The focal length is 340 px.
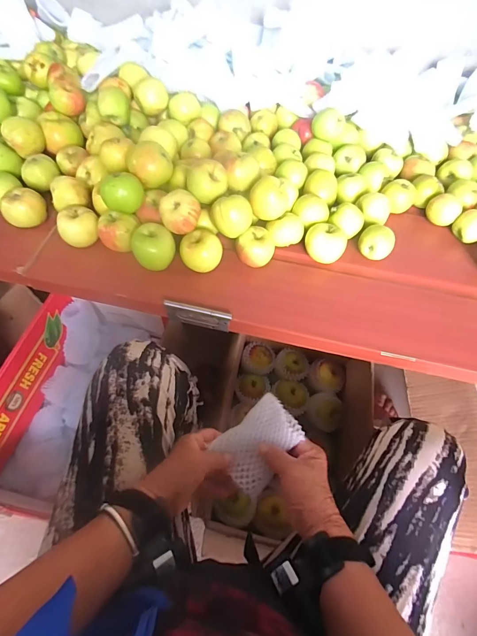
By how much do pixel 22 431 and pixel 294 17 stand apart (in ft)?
3.379

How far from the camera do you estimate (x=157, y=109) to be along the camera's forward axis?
68.7cm

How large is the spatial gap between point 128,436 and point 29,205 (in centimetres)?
40.9

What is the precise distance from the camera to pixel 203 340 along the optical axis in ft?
2.710

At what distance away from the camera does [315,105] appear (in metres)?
0.715

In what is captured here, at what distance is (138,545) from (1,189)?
0.568 m

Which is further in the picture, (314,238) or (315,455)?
(314,238)

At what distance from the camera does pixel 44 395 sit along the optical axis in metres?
0.699

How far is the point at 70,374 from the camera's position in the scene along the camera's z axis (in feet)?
2.399

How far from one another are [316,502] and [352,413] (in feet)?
1.219

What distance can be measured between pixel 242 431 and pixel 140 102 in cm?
64.8

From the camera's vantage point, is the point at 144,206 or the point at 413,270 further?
the point at 413,270

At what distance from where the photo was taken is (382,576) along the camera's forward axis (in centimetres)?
35.0

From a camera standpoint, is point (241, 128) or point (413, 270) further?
point (241, 128)

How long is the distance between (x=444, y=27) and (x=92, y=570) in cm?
118.7

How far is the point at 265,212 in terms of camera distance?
54.4 centimetres

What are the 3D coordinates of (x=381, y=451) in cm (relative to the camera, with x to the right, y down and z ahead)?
(17.8, 16.7, 42.8)

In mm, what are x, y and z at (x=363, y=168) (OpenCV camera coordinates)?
(245, -294, 675)

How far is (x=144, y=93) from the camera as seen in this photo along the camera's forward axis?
2.195 feet

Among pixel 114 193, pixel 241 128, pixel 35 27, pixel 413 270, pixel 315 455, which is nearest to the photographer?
pixel 315 455

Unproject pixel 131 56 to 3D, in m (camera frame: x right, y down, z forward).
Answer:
(-0.236, -0.576, 0.758)

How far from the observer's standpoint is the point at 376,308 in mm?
634

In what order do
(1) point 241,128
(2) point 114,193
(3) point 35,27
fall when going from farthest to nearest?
1. (3) point 35,27
2. (1) point 241,128
3. (2) point 114,193
